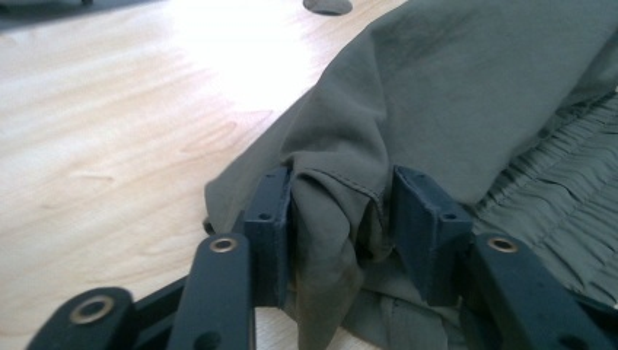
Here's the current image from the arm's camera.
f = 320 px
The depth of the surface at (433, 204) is 8cm.
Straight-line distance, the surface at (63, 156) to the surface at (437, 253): 19cm.
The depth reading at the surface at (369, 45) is 13cm.
